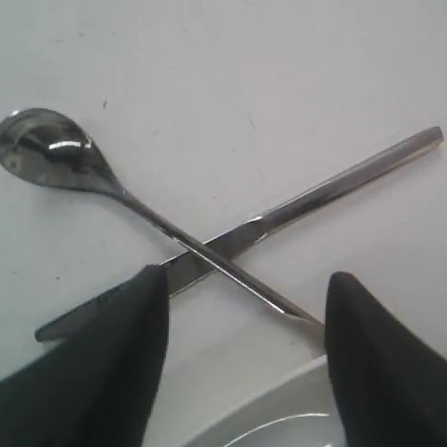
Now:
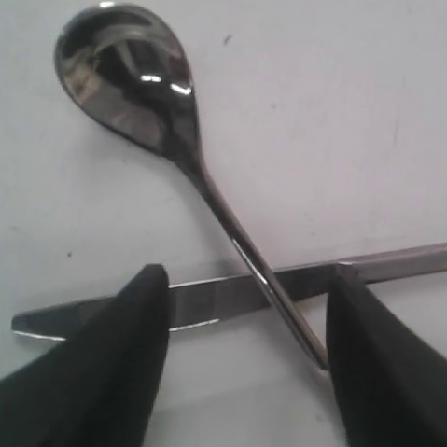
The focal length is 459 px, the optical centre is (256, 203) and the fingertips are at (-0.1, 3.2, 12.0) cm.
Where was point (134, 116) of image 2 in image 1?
[55, 171]
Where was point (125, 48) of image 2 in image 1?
[30, 134]
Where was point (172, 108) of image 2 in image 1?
[81, 159]
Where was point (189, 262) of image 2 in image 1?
[141, 256]
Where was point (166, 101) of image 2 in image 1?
[75, 155]
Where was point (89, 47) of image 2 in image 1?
[10, 142]
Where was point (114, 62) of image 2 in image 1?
[29, 144]
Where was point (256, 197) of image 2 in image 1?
[169, 196]
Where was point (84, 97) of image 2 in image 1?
[18, 170]
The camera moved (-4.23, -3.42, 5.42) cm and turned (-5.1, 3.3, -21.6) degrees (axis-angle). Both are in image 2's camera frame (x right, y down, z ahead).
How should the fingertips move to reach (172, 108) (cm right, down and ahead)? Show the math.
Same point in image 1: (81, 159)
Lens distortion: small
Without the rotation = (81, 159) rotated by (5.1, -3.3, 21.6) degrees = (85, 47)
Disparity in x = 85 − 172 = -87 px
Pixels from centre = 85 − 256 = -171 px
Depth = (focal length × move right − pixels from centre × move ahead) ÷ disparity = (459 × (-4.23) − (-171) × 5.42) ÷ (-87) = (-1941.57 − (-926.82)) ÷ (-87) = -1014.75 ÷ (-87) = 11.7 cm
Right of the camera = (x − centre x) × depth ÷ focal length = (172 − 256) × 11.7 ÷ 459 = -2.1 cm
Down from the camera = (y − centre y) × depth ÷ focal length = (108 − 203) × 11.7 ÷ 459 = -2.4 cm
From the fingertips = (right, down, depth) − fingertips = (-2.1, -2.4, 11.7) − (-0.1, 3.2, 12.0) = (-2.0, -5.6, -0.3) cm
Is that point where the fingertips would close? no
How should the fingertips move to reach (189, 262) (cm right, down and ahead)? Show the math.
Same point in image 1: (141, 256)
Lens distortion: small
Without the rotation = (141, 256) rotated by (5.1, -3.3, 21.6) degrees = (109, 165)
Disparity in y = 165 − 262 = -97 px
Pixels from centre = 165 − 203 = -38 px
Depth = (focal length × move down − pixels from centre × move ahead) ÷ disparity = (459 × (-3.42) − (-38) × 5.42) ÷ (-97) = (-1569.78 − (-205.96)) ÷ (-97) = -1363.82 ÷ (-97) = 14.1 cm
Right of the camera = (x − centre x) × depth ÷ focal length = (189 − 256) × 14.1 ÷ 459 = -2.1 cm
Down from the camera = (y − centre y) × depth ÷ focal length = (262 − 203) × 14.1 ÷ 459 = 1.8 cm
From the fingertips = (right, down, depth) − fingertips = (-2.1, 1.8, 14.1) − (-0.1, 3.2, 12.0) = (-2.0, -1.4, 2.1) cm
Is that point where the fingertips would close? no
